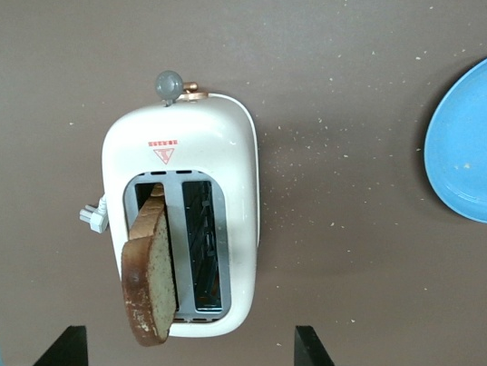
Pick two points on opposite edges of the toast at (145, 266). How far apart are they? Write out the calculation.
Real span ≈ 10.7 cm
Opposite edges: (139, 210), (154, 346)
Span in the image = √((154 − 139)² + (346 − 210)²) = 137 px
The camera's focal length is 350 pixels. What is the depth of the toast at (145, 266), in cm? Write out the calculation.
Distance from the camera = focal length × real span / span in the image = 350 × 10.7 / 137 = 27.3 cm
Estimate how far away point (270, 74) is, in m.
0.408
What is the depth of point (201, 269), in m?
0.343
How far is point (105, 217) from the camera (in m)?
0.470
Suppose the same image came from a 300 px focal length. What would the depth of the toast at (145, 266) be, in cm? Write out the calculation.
Distance from the camera = focal length × real span / span in the image = 300 × 10.7 / 137 = 23.4 cm
